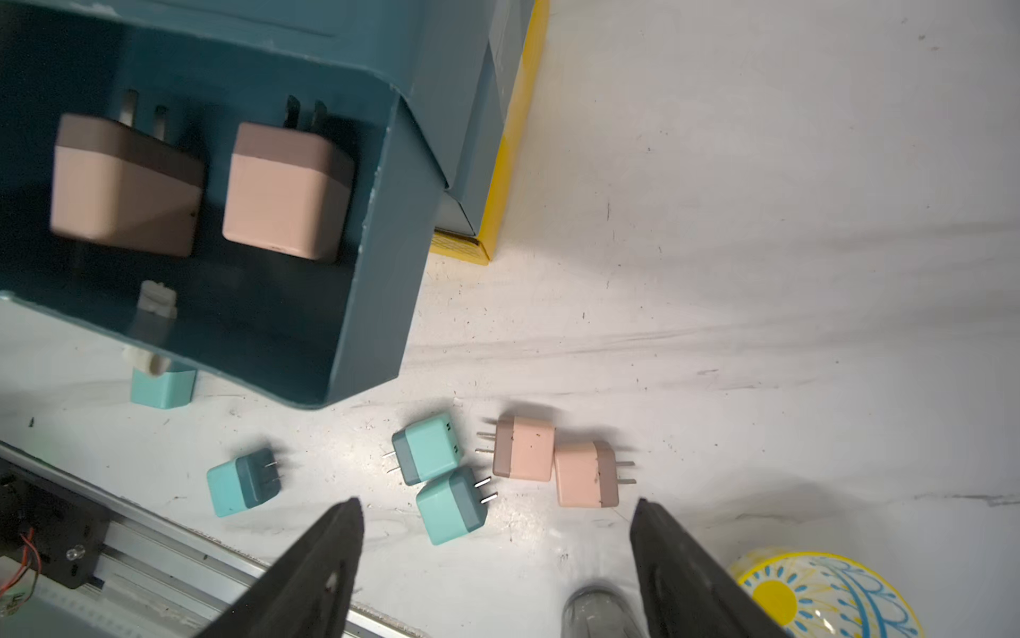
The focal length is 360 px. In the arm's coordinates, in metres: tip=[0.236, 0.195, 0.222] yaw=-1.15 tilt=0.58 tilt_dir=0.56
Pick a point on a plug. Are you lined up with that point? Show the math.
Plug: at (451, 501)
Spot straight below the gripper: (522, 411)
Offset right in the image: about -0.054 m
Offset up in the image: about -0.062 m
Image right, in the arm's axes = (cos(yaw), sin(yaw)) = (cos(-1.15), sin(-1.15)) = (0.408, -0.913)
Image up, in the arm's axes = (-sin(yaw), cos(yaw)) = (0.913, 0.408)
Move = offset right * image right + offset up * image up = -0.054 * (0.408, -0.913) + (-0.062) * (0.913, 0.408) = (-0.079, 0.024) m
Target = tip + move = (0.236, 0.195) + (-0.079, 0.024) = (0.157, 0.219) m
Length of the move = sqrt((-0.079)^2 + 0.024^2) = 0.083 m
Lined up (within 0.02 m)? 0.083 >= 0.02, so no
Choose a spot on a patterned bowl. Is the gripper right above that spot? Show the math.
Patterned bowl: at (819, 592)
Spot straight below the gripper: (522, 411)
Offset right in the image: about 0.195 m
Offset up in the image: about -0.098 m
Image right, in the arm's axes = (cos(yaw), sin(yaw)) = (cos(-1.15), sin(-1.15)) = (0.408, -0.913)
Image up, in the arm's axes = (-sin(yaw), cos(yaw)) = (0.913, 0.408)
Move = offset right * image right + offset up * image up = 0.195 * (0.408, -0.913) + (-0.098) * (0.913, 0.408) = (-0.010, -0.218) m
Target = tip + move = (0.236, 0.195) + (-0.010, -0.218) = (0.226, -0.023) m
Length of the move = sqrt((-0.010)^2 + (-0.218)^2) = 0.218 m
Lined up (within 0.02 m)? 0.218 >= 0.02, so no
